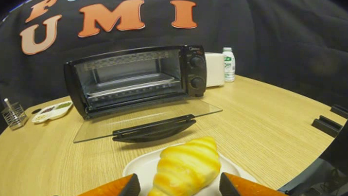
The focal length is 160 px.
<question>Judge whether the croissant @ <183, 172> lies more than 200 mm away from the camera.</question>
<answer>No.</answer>
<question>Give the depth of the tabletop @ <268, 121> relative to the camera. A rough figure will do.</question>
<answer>318 mm.</answer>
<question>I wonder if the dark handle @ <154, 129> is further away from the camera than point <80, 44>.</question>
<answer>No.</answer>
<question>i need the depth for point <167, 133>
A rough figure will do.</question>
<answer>264 mm.</answer>
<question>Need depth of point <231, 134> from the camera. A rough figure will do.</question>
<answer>283 mm.</answer>
